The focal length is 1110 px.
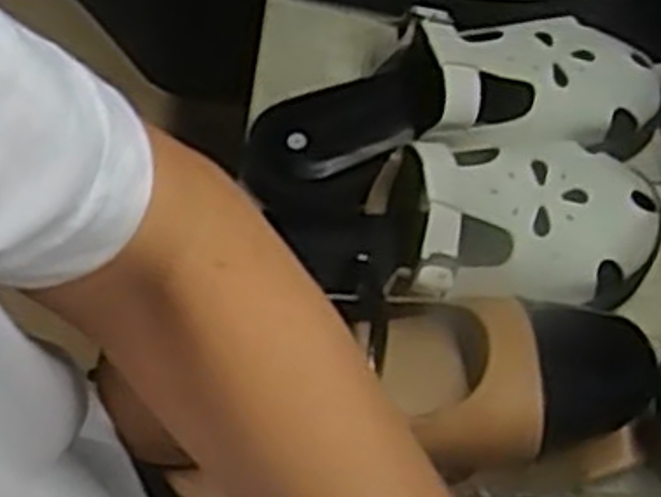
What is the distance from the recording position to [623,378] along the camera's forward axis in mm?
551

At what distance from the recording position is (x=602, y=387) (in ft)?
1.799

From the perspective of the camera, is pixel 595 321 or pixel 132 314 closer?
pixel 132 314

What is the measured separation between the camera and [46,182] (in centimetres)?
26.1

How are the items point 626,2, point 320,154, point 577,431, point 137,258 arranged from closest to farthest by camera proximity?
point 137,258
point 577,431
point 320,154
point 626,2

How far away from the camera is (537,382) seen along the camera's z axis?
1.756 ft

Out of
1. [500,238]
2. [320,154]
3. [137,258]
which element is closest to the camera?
[137,258]

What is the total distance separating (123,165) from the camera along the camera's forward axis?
0.931 ft

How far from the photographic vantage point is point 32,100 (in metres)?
0.255

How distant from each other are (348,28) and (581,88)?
18.0 cm

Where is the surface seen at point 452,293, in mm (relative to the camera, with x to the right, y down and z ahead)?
(64, 23, 586)

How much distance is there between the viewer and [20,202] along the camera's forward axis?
10.14 inches

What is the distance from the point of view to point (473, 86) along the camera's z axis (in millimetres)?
625

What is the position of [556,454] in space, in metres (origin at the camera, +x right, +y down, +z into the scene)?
(0.111, 0.100, 0.545)

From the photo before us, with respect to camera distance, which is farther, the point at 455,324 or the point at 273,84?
the point at 273,84

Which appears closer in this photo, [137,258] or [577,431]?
[137,258]

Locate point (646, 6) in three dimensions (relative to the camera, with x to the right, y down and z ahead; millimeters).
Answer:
(214, -164, 737)

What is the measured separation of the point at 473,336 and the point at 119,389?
0.172 metres

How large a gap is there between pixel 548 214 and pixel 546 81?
3.46 inches

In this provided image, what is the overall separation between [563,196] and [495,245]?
5.6 cm

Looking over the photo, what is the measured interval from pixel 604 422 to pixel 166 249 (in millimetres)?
307

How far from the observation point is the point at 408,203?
2.084 ft

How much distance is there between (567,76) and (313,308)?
38.3 cm
